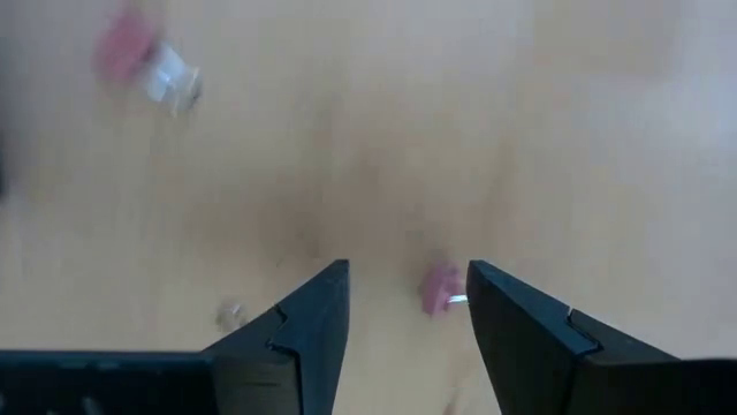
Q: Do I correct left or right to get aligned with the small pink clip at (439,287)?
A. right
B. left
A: A
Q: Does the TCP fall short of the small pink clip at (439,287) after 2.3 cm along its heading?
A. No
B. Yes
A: A
